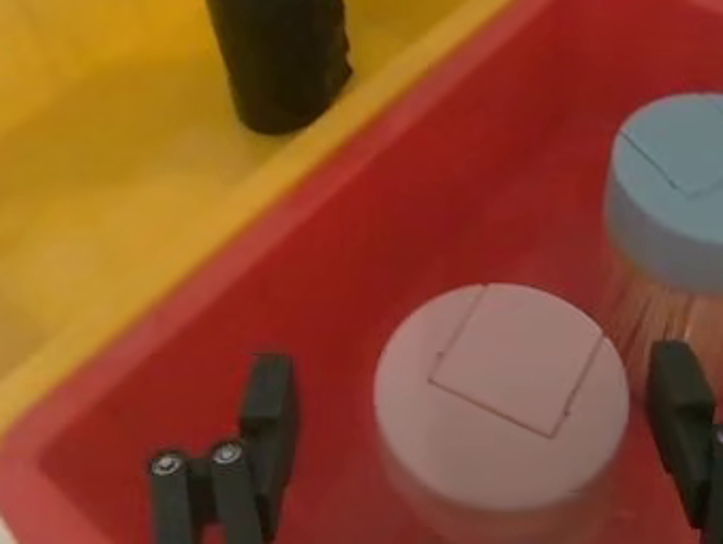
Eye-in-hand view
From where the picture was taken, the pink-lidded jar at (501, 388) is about 165mm away.
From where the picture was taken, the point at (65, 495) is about 180mm away.
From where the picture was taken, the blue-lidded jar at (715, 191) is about 189mm away.
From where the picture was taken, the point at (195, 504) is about 150mm away.
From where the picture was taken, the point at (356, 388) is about 260mm away.
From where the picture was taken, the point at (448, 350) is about 171mm away.
